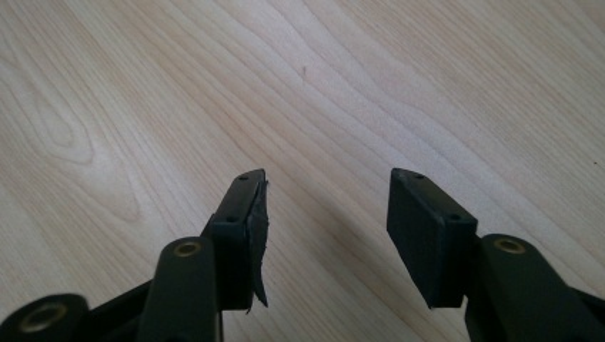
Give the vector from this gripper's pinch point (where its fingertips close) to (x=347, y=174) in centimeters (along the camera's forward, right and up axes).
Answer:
(2.6, 1.2, 0.7)

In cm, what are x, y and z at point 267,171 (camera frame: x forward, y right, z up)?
(14.0, -1.5, 0.0)

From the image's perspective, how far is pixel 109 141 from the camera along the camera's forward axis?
145 mm

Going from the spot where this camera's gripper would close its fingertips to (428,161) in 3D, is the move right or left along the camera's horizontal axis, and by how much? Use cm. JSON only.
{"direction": "right", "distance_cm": 4.8}

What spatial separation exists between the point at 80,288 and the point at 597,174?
0.756ft

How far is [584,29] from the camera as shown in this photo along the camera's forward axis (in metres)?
0.147

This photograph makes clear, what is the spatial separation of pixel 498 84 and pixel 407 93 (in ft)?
0.140

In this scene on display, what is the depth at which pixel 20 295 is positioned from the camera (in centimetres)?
13.4

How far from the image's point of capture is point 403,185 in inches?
3.47

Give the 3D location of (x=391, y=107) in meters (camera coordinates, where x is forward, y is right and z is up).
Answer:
(0.143, 0.042, 0.030)

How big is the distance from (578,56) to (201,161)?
0.599 ft

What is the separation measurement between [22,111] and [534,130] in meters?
0.242

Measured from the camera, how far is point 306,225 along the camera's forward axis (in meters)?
0.135

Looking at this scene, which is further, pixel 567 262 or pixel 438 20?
pixel 438 20

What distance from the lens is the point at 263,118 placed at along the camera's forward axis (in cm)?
14.4

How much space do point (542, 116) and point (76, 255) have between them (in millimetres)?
219

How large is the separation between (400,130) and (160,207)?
0.373 feet

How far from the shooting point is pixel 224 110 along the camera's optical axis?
0.146 metres

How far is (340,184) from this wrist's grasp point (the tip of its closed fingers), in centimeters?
2.7

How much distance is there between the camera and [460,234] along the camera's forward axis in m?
0.068

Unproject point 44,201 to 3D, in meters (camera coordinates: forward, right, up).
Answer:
(0.141, -0.118, -0.014)

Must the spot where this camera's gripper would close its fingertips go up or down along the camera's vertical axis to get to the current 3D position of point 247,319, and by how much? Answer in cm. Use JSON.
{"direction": "down", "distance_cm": 5.4}

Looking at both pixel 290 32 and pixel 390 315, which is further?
pixel 290 32

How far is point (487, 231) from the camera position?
13.3 cm
